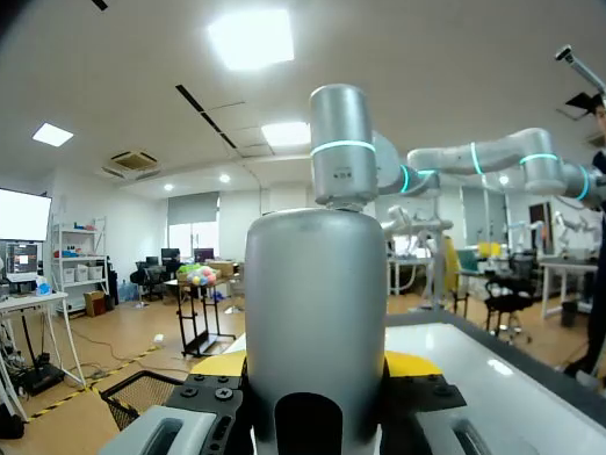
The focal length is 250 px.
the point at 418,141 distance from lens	3388 mm.
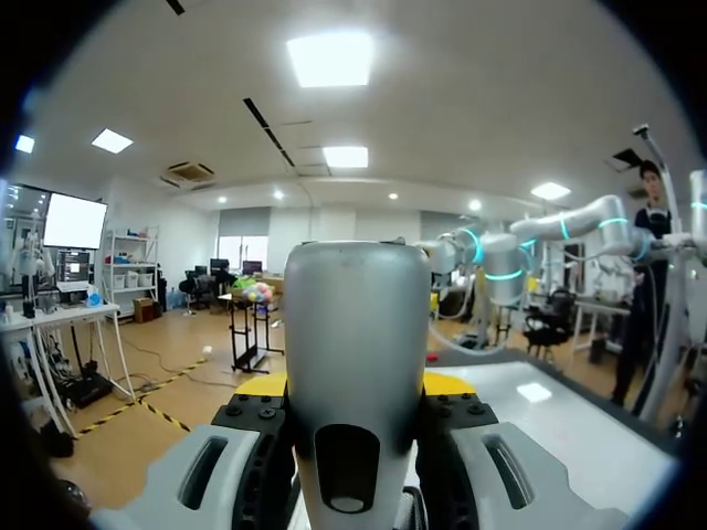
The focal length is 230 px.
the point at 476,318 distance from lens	2191 mm.
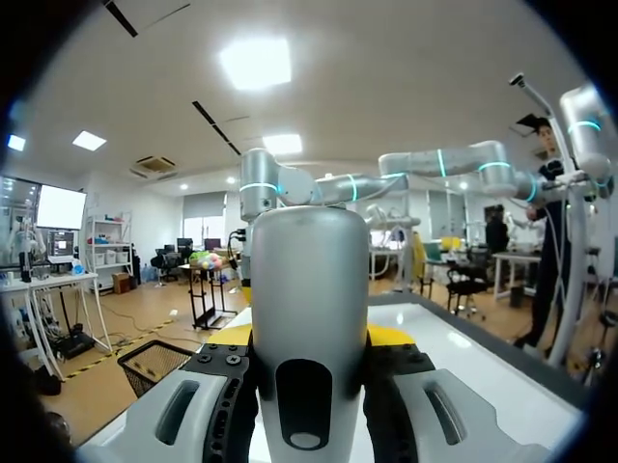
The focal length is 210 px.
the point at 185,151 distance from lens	2884 mm.
